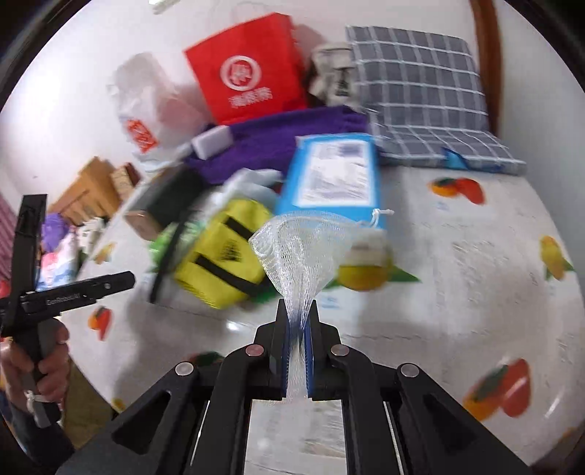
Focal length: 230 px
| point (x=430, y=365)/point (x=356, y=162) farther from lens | point (x=356, y=162) |
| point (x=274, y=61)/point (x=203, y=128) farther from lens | point (x=203, y=128) |
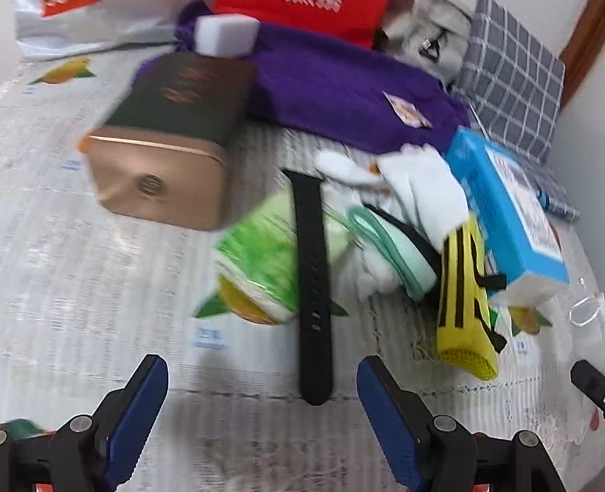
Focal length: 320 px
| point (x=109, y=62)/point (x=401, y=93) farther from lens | point (x=401, y=93) |
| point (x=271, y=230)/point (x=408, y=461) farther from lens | point (x=271, y=230) |
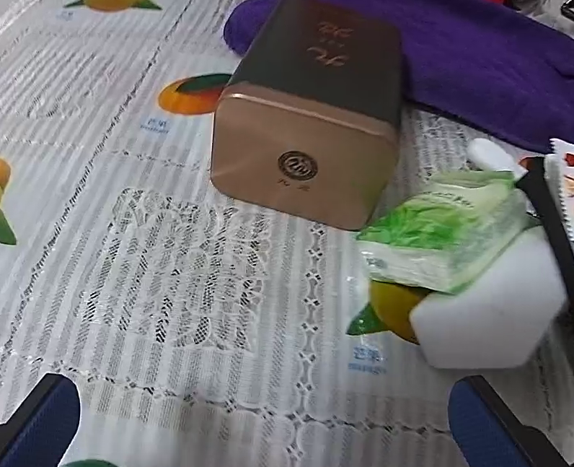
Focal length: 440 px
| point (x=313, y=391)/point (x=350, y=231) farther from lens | point (x=350, y=231) |
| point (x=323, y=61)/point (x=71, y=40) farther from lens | point (x=71, y=40) |
